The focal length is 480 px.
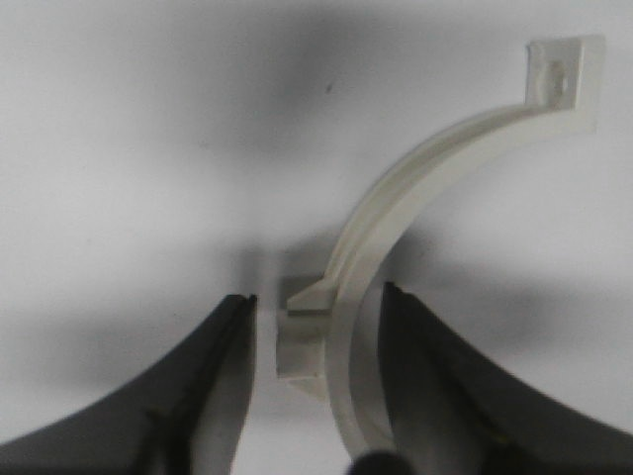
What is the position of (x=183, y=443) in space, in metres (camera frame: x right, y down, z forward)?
(-0.019, 0.032, 0.070)

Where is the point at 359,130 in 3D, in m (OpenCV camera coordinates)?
(0.011, -0.022, 0.126)

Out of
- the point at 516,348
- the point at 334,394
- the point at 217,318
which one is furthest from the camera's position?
the point at 516,348

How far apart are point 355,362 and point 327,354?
0.021 m

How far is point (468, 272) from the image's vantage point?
0.141 metres

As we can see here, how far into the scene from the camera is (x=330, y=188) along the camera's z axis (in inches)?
5.09

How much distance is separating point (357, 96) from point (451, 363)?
0.228 feet

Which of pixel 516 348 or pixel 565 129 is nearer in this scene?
pixel 565 129

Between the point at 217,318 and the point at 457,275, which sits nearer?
the point at 217,318

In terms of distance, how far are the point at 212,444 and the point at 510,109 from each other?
0.344ft

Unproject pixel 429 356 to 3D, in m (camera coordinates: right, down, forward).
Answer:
(0.021, 0.026, 0.091)

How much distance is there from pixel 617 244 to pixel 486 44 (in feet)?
0.239

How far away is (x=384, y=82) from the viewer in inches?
4.88

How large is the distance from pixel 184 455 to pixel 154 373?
1.7 cm

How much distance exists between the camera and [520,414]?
2.78 inches

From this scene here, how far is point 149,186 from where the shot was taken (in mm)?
123

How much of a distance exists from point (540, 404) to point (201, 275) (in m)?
0.087

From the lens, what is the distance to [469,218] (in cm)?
13.7

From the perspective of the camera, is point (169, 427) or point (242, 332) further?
point (242, 332)

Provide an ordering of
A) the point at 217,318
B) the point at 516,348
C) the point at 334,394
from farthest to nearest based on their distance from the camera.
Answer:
the point at 516,348
the point at 334,394
the point at 217,318

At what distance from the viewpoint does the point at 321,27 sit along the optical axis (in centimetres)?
11.9

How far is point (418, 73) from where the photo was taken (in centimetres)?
12.5

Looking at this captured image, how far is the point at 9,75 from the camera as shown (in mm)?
113
